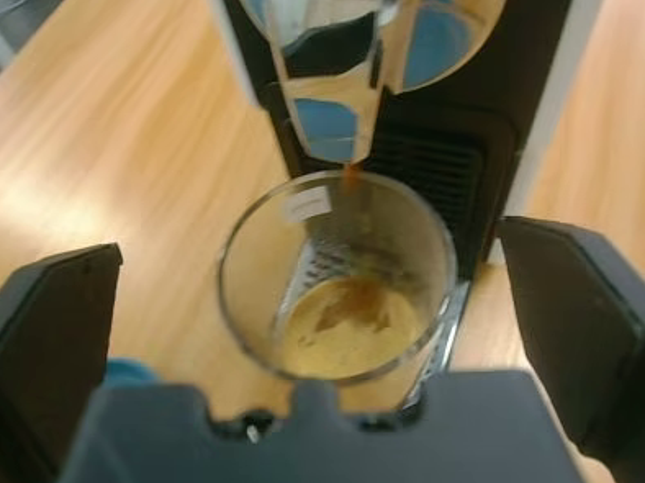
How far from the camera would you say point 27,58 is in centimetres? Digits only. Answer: 41.1
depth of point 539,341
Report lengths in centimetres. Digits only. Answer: 10.0
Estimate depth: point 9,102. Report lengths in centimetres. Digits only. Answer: 38.5
